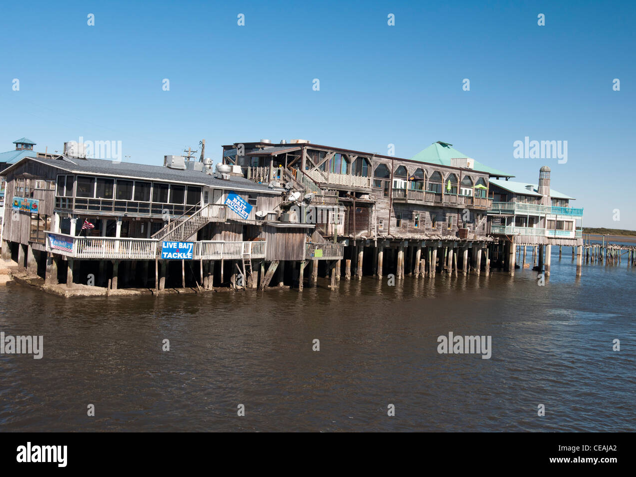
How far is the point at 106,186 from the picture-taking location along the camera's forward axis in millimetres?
36591

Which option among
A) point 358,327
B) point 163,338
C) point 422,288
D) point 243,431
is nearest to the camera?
point 243,431

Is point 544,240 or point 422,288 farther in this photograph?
point 544,240

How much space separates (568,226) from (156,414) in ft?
229

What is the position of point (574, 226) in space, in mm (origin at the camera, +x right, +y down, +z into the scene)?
(35691, -1602, 74960)

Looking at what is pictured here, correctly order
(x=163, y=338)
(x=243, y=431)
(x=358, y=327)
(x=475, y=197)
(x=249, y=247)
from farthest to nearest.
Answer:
(x=475, y=197) → (x=249, y=247) → (x=358, y=327) → (x=163, y=338) → (x=243, y=431)

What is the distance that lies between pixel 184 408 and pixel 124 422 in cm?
211

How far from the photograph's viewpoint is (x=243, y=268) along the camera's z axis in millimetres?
40518

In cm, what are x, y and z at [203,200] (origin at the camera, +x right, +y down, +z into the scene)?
(-864, -284, 4076)

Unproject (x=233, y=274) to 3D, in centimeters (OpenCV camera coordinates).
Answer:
(-641, 269, 4080)

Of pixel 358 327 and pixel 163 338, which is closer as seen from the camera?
pixel 163 338

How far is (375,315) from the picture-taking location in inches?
1456

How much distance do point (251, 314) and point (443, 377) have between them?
13.8 metres

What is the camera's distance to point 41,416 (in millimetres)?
17791

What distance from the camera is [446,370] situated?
84.1ft

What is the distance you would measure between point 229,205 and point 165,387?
72.0 ft

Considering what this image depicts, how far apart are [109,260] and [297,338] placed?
14750 mm

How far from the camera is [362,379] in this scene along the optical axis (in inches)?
928

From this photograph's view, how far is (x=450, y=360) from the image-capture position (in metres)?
27.4

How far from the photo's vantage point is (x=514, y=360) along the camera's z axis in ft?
91.2

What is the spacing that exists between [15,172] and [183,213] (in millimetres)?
16279

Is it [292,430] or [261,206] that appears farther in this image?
[261,206]

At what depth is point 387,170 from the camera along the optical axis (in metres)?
57.3
